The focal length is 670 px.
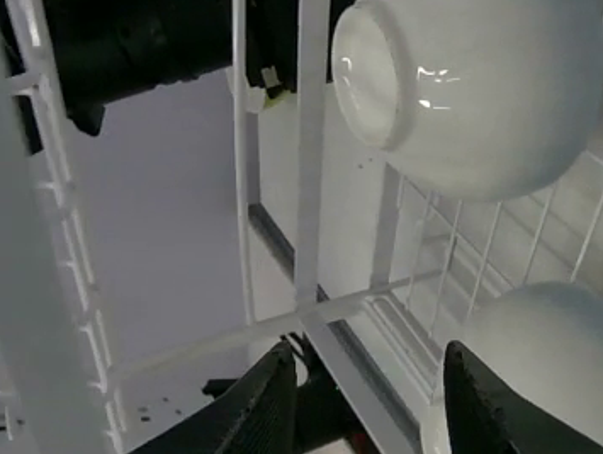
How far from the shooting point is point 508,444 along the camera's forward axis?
82 mm

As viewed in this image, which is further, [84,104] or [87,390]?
[84,104]

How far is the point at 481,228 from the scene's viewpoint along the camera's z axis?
1.311 feet

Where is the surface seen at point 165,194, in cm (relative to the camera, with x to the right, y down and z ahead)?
(-15.5, -3.7, 79.8)

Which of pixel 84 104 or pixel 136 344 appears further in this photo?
pixel 136 344

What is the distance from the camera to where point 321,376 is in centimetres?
64.0

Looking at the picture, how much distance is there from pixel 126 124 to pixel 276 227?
19.4 cm

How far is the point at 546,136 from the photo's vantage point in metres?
0.238

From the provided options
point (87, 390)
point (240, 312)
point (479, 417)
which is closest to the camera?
point (479, 417)

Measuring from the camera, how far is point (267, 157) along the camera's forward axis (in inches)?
29.40

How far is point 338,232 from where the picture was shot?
609 mm

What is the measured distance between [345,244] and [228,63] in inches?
10.83

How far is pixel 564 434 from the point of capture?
0.284 ft

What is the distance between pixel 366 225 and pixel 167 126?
298mm

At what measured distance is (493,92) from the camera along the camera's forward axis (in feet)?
0.756

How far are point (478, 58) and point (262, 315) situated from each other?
0.688 metres

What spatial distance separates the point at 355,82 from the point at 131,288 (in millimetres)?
649

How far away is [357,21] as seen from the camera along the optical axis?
0.257 meters

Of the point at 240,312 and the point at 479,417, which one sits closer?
the point at 479,417

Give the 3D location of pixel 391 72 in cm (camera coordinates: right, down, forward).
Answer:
(3.3, -5.6, 24.4)

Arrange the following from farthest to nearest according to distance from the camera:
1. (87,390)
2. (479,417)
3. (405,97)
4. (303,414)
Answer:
(303,414), (405,97), (87,390), (479,417)

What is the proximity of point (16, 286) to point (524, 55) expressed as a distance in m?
0.175

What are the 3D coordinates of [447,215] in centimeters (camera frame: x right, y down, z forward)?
(9.5, -0.8, 42.8)
